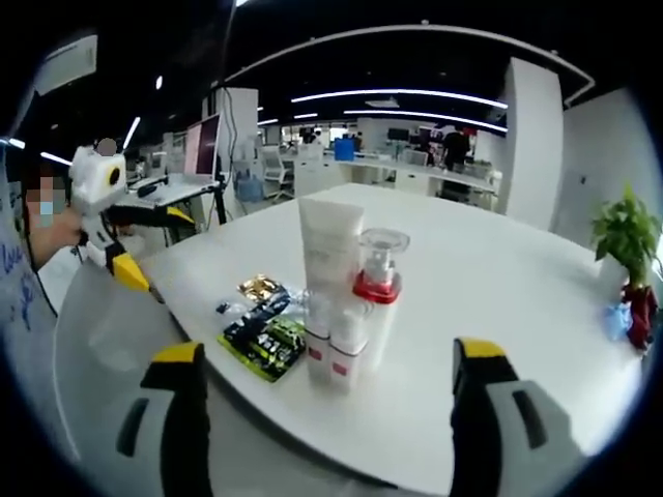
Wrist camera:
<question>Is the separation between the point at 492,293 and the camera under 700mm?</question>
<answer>yes</answer>
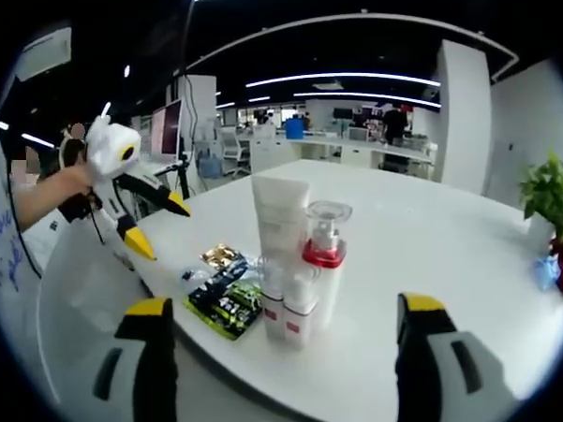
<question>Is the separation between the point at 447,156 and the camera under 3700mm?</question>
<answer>yes</answer>
